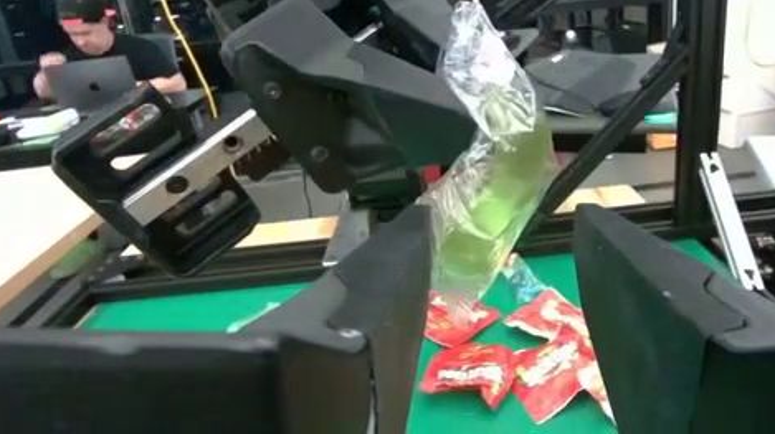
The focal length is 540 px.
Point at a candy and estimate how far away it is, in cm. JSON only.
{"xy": [471, 367], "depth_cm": 44.6}
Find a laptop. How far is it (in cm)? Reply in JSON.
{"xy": [90, 81], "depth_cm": 207.9}
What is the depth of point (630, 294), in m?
0.078
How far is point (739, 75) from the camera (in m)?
2.955
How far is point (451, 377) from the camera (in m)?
0.441
